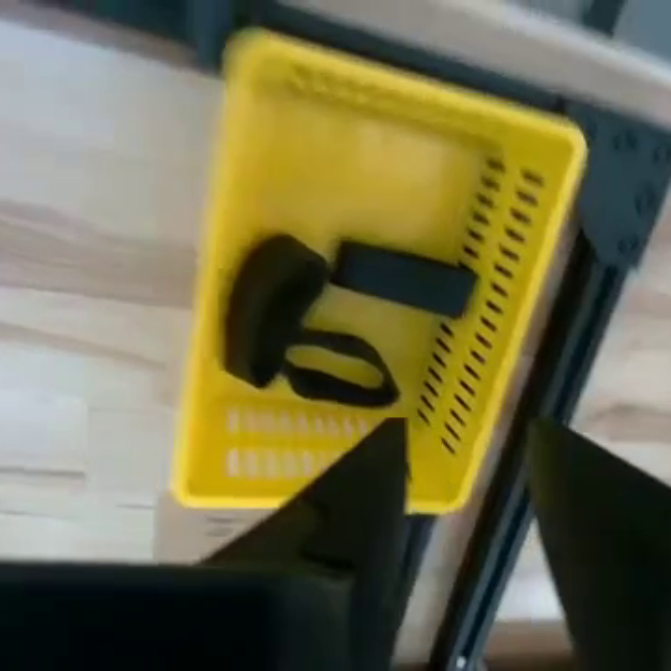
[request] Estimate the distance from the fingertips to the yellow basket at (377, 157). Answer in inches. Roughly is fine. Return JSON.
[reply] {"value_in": 6}
